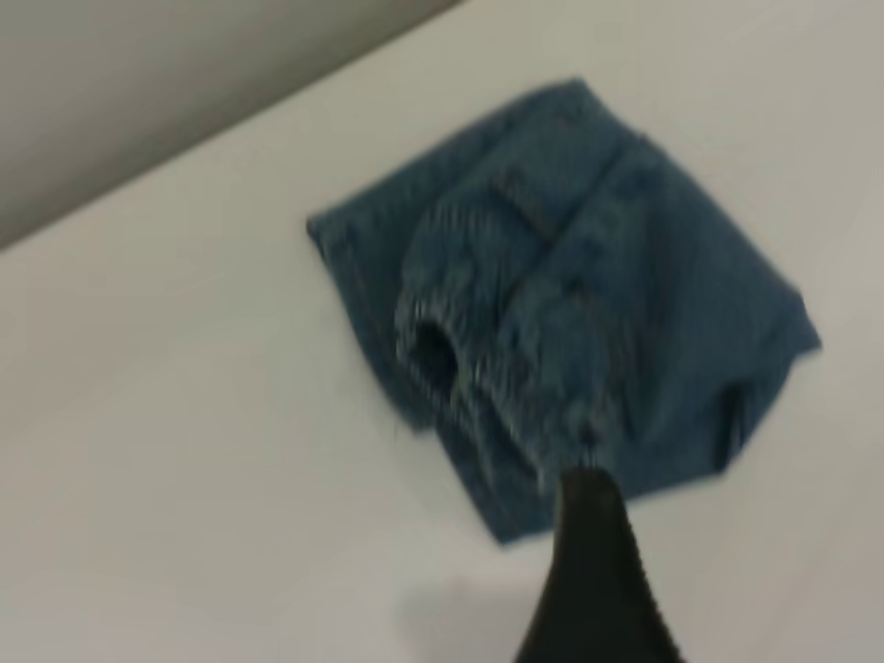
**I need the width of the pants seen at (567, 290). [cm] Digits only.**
26.3

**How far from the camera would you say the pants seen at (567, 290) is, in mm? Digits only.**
590

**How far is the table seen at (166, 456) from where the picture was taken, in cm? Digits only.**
59.1

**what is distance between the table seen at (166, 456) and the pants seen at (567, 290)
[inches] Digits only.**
11.9

